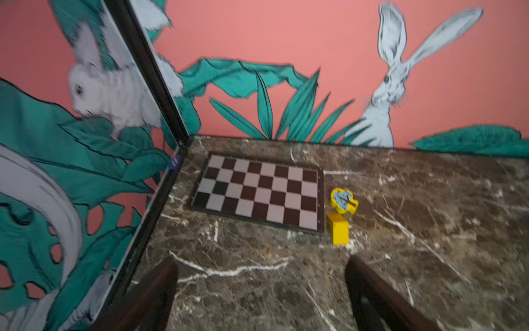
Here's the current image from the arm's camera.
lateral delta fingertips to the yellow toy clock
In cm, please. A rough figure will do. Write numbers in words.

Right by eighteen centimetres.

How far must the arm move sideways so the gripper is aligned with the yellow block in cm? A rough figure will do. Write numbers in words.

Right by fifteen centimetres.

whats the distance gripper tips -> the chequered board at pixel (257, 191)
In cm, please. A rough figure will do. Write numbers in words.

Thirty-one centimetres.

